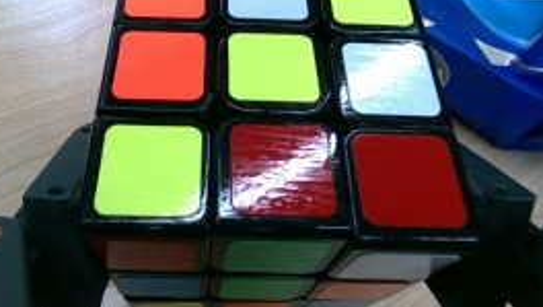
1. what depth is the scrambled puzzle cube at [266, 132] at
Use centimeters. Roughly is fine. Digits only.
7
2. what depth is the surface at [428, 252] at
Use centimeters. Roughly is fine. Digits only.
7
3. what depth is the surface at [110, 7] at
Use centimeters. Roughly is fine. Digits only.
20
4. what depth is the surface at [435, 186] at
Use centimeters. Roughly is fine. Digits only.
7
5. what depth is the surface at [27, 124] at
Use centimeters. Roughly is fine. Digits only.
16
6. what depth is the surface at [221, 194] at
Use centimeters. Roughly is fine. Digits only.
7
